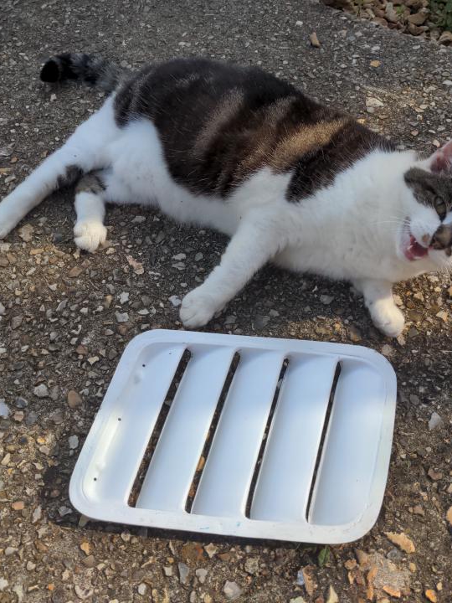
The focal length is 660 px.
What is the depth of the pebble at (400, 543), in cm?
58.9
